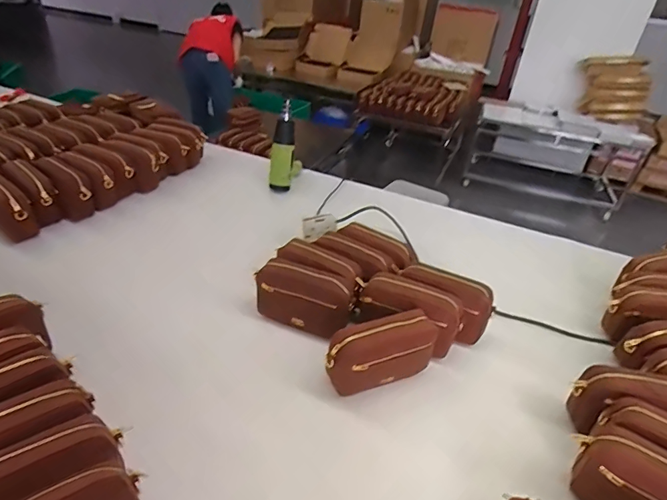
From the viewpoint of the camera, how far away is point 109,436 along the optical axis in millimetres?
538

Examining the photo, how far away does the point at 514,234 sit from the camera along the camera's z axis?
114.6 centimetres

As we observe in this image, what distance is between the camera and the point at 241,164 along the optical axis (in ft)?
4.732

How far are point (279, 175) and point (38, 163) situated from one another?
62.9 centimetres

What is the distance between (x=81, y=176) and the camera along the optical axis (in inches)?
43.43

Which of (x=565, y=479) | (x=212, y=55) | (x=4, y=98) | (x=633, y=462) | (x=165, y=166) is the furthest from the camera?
(x=212, y=55)

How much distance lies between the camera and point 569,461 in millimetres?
650

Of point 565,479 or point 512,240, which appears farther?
point 512,240

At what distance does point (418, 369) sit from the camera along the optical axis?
78.7cm

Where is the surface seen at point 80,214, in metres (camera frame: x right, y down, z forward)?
(-0.669, -0.094, 1.136)

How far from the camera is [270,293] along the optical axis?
0.844m

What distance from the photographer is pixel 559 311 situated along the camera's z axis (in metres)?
1.082

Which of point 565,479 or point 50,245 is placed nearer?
point 565,479

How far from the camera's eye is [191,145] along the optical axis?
136.0 centimetres

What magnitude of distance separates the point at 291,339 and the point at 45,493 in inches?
18.42

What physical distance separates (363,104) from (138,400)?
2256mm

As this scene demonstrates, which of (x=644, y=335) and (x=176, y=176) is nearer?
(x=644, y=335)

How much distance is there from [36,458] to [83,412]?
70mm

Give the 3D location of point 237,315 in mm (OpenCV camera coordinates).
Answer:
(-197, 135, 884)

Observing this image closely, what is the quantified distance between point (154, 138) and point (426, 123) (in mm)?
1743

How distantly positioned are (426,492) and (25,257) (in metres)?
1.012

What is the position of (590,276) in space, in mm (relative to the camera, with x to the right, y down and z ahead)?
(622, 64, 1041)

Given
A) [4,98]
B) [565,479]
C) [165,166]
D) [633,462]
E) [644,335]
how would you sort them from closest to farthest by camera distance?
[633,462]
[565,479]
[644,335]
[165,166]
[4,98]
